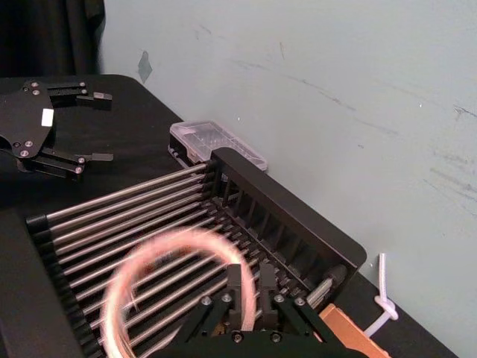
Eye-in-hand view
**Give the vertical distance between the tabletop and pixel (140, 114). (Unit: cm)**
0.0 centimeters

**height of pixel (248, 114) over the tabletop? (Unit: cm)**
8.4 centimeters

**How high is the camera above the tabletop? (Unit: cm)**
26.9 centimeters

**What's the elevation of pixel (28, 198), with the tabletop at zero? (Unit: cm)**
0.0 centimeters

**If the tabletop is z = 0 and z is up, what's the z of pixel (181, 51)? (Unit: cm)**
12.5 centimeters

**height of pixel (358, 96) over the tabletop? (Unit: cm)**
17.8 centimeters

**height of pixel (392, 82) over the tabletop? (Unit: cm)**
20.3 centimeters

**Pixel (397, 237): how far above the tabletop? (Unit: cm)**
5.4 centimeters

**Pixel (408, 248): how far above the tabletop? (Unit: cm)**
5.0 centimeters

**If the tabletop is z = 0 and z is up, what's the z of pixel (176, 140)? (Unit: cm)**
3.0 centimeters

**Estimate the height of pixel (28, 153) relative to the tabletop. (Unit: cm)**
11.8 centimeters

